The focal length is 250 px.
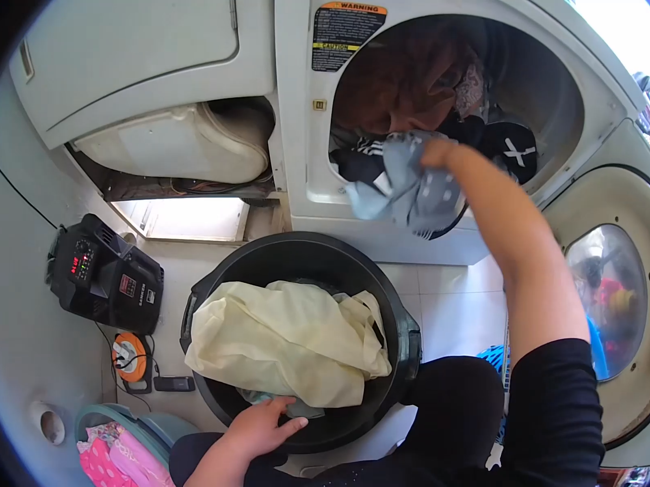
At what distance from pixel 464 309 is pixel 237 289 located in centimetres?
78.3

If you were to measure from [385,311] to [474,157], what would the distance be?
1.461ft

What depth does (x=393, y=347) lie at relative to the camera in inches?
22.02

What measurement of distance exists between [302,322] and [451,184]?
1.518 ft

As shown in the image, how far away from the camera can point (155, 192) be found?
1.869 feet

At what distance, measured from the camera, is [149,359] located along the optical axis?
2.196 ft

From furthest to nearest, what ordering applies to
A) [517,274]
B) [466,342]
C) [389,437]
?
1. [466,342]
2. [389,437]
3. [517,274]

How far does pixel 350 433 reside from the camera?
446mm

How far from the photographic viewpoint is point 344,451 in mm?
584

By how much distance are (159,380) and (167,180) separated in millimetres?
661

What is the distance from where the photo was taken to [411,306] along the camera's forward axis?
0.822 meters

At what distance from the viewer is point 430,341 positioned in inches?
29.64

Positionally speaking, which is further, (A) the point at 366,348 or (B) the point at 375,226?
(B) the point at 375,226

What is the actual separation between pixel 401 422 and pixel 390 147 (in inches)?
28.33

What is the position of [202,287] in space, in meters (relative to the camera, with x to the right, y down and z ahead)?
(-0.320, 0.111, 0.590)

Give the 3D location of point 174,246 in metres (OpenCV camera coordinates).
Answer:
(-0.605, 0.011, 0.874)

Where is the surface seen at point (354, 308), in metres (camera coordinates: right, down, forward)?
(0.082, 0.183, 0.686)

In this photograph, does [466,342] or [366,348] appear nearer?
[366,348]

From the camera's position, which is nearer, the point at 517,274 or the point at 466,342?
the point at 517,274

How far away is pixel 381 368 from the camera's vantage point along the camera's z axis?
0.518 m

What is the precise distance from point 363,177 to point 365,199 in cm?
4.7

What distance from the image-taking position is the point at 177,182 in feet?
1.859

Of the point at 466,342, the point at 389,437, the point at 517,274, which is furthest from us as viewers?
the point at 466,342
